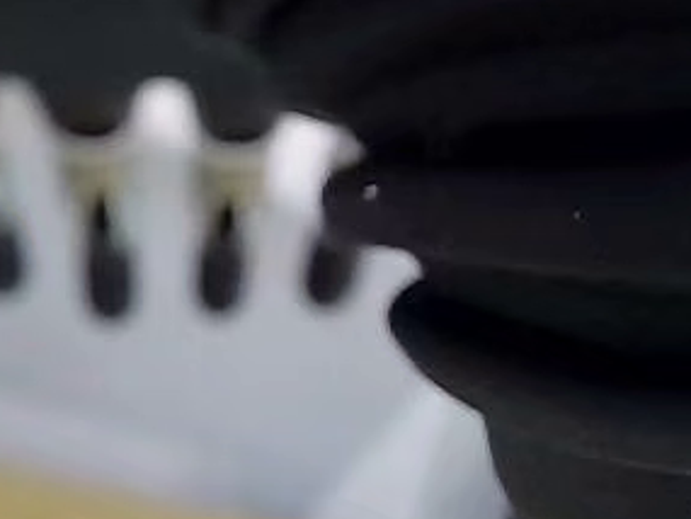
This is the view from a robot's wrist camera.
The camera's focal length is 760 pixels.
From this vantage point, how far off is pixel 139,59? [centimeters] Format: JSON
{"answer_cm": 10.1}

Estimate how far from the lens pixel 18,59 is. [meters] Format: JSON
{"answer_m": 0.099}

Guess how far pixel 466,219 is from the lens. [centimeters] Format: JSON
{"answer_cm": 7.0}

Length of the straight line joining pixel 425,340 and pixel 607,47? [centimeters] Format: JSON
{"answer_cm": 3.3}

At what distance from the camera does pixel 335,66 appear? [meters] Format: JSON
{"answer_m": 0.078}

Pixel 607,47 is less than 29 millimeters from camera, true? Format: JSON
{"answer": false}

